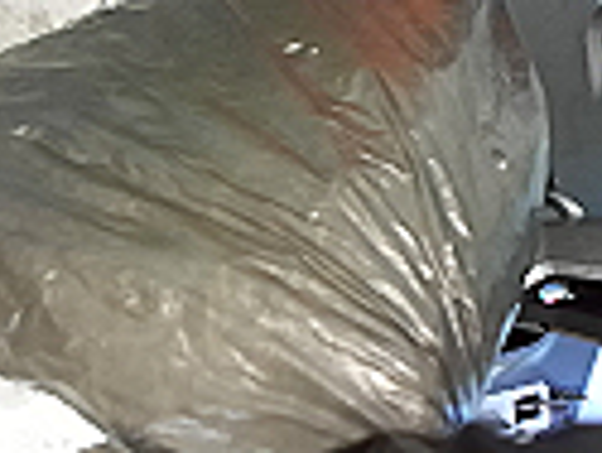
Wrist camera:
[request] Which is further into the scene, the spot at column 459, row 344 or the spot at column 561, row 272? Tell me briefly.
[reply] I think the spot at column 561, row 272.
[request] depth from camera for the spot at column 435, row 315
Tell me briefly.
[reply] 12.5cm.
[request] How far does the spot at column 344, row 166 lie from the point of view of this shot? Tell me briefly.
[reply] The depth is 13.3cm.
